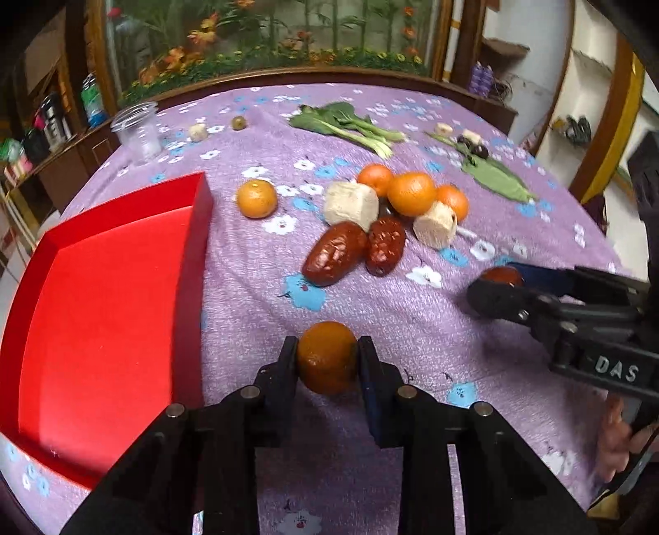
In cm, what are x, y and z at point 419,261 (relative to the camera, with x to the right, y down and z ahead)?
(6.6, -1.1, 17.4)

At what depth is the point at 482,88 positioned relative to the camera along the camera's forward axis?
37.20 inches

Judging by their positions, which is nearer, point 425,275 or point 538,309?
point 538,309

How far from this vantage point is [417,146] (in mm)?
298

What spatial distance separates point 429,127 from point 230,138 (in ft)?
1.109

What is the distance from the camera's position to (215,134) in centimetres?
31.4

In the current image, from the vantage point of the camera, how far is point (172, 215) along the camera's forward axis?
0.197 metres

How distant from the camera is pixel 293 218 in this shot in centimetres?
19.7

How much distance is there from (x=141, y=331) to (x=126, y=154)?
366mm

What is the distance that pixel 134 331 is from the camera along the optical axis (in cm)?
13.0

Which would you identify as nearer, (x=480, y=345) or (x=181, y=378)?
(x=181, y=378)

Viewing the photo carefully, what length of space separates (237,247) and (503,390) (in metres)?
0.206

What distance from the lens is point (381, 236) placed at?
158mm

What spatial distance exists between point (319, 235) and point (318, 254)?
1.68 inches

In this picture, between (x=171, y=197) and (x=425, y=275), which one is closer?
(x=425, y=275)

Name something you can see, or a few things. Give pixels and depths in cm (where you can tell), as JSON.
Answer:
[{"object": "clear plastic cup", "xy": [138, 132]}, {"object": "purple flowered cloth", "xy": [371, 296], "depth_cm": 15.6}, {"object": "small green fruit", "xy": [239, 122], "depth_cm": 31.3}, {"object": "date", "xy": [501, 275], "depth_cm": 13.3}, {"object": "red tray", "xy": [103, 288]}]

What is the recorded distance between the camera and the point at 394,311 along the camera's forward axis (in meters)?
0.150

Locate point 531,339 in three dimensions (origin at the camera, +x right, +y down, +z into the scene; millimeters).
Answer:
(148, 46, 138)
